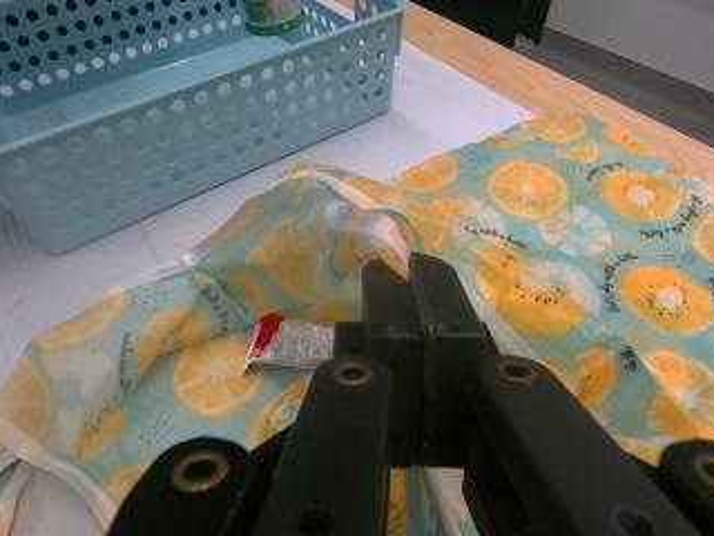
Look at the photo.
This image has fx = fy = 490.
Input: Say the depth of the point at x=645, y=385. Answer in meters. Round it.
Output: 0.19 m from the camera.
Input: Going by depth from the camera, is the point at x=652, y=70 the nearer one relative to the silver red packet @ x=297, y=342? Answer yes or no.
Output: no
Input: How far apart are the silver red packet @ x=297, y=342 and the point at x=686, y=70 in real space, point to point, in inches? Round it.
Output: Somewhere around 65 in.
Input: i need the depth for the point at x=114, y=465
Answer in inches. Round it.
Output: 8 in or so.
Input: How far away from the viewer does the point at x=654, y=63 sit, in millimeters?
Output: 1471 mm.
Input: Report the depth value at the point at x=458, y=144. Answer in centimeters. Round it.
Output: About 36 cm.
